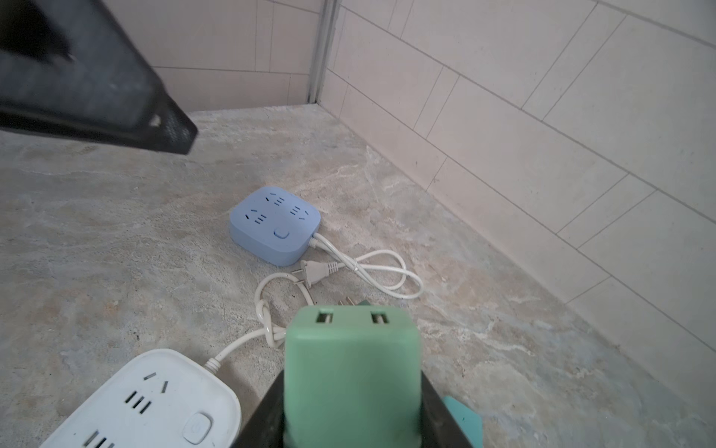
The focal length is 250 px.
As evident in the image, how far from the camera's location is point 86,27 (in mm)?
55

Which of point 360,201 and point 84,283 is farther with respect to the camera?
point 360,201

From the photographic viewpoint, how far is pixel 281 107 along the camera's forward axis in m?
0.59

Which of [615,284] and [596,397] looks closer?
[596,397]

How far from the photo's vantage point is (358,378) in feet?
0.23

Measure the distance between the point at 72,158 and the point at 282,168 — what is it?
269 millimetres

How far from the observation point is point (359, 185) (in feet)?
1.59

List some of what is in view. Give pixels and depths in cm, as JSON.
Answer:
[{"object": "white socket block", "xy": [147, 402], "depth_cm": 17.6}, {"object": "mint-green plug", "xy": [349, 349], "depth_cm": 7.1}]

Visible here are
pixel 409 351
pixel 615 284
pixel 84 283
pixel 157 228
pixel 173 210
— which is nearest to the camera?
pixel 409 351

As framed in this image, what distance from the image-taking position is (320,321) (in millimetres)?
81

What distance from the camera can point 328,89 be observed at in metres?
0.68

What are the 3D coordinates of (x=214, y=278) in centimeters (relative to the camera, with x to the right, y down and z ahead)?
(-14.5, 3.9, 28.0)

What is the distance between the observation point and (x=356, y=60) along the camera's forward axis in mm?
596

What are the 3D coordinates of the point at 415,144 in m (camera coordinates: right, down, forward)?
(0.160, -0.202, 0.567)

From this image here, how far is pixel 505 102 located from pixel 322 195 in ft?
1.15

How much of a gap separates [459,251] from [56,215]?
0.55 metres

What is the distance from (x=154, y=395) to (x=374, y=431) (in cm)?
18.8

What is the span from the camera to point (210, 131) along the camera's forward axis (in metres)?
0.45
